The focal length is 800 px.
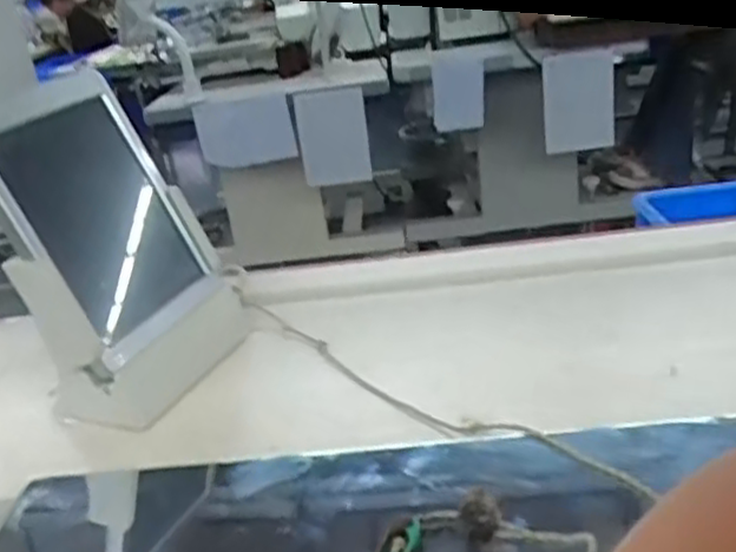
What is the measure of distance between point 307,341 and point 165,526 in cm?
23.5

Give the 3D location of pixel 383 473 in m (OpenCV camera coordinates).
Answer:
(0.010, 0.119, 0.479)

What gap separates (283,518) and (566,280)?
36.4cm

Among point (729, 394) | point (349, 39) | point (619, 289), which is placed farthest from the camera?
point (349, 39)

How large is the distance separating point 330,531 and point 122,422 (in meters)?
0.22

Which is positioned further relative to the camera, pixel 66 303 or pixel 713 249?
pixel 713 249

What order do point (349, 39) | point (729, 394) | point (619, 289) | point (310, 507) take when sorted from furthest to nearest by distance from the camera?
point (349, 39), point (619, 289), point (729, 394), point (310, 507)

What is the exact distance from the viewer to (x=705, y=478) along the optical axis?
0.998ft

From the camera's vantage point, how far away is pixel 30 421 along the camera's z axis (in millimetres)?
624

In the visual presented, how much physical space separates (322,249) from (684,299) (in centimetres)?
222.8

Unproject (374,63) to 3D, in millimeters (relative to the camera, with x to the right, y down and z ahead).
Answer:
(23, -746, 2787)

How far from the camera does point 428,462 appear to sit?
48.2 cm

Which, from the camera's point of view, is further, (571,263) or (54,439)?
(571,263)

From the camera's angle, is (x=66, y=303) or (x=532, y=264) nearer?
(x=66, y=303)

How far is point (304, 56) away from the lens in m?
2.83

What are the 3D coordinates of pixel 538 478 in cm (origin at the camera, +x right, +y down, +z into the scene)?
(9.8, 11.6, 45.9)

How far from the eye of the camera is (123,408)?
1.921ft

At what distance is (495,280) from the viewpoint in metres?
0.73

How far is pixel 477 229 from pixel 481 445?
2342mm

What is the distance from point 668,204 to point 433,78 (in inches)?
73.54

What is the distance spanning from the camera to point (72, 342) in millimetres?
571

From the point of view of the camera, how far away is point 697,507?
0.29m

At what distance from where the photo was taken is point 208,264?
685mm
